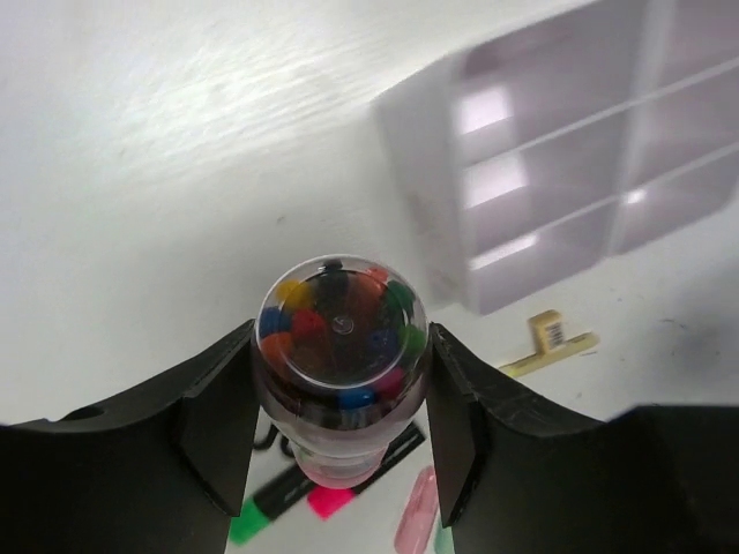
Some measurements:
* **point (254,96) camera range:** 28 cm
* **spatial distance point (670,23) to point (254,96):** 25 cm
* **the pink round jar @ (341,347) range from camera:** 11 cm
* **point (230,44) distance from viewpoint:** 27 cm
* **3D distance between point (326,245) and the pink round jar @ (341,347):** 21 cm
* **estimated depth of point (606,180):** 25 cm
